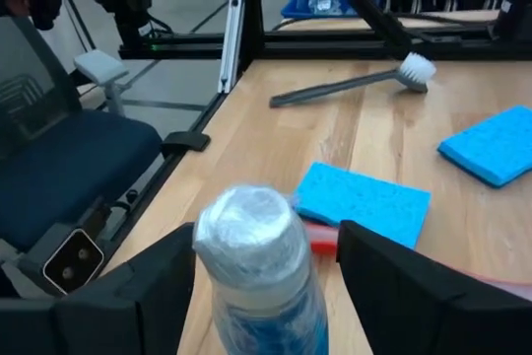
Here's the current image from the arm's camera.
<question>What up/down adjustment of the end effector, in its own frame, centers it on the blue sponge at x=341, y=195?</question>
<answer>down: 54 millimetres</answer>
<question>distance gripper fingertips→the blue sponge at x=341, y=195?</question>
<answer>approx 184 millimetres</answer>
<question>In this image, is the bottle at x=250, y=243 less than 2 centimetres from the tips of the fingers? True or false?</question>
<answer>false</answer>
